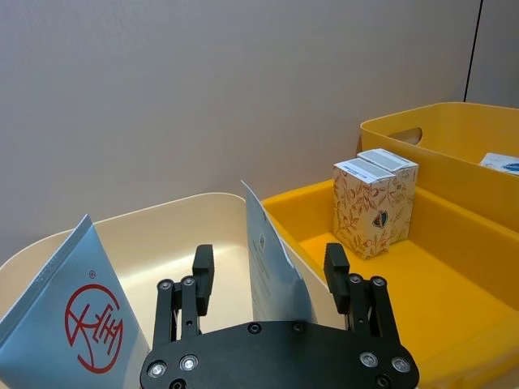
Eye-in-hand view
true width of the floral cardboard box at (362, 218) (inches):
2.6
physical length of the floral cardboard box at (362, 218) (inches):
4.3
